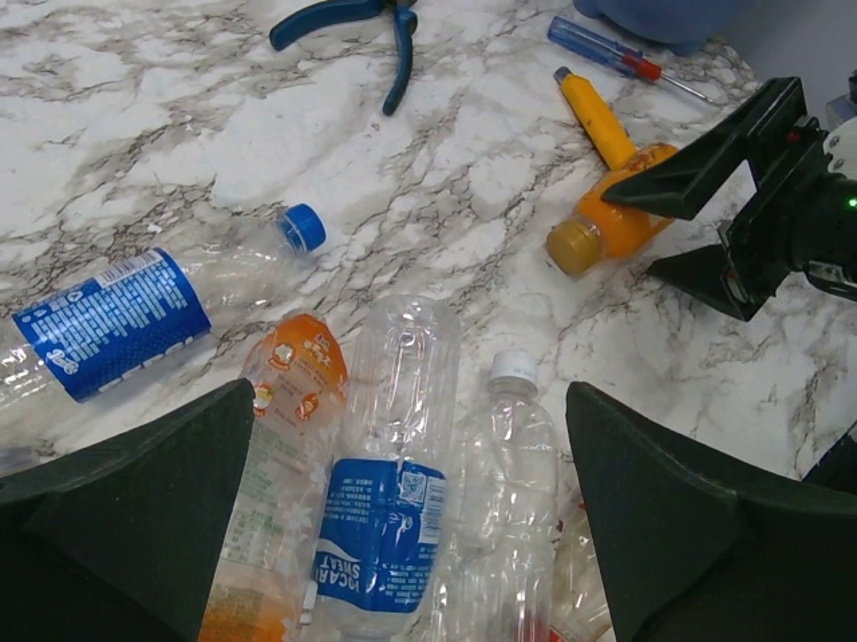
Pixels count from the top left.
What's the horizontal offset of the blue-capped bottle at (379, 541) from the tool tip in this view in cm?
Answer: 1.9 cm left
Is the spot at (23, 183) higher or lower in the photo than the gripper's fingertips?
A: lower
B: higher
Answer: B
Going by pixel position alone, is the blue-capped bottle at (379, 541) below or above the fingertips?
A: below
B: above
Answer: A
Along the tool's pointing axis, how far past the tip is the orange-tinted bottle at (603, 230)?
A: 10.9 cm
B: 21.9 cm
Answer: B
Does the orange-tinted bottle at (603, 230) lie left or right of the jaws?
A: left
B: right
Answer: B
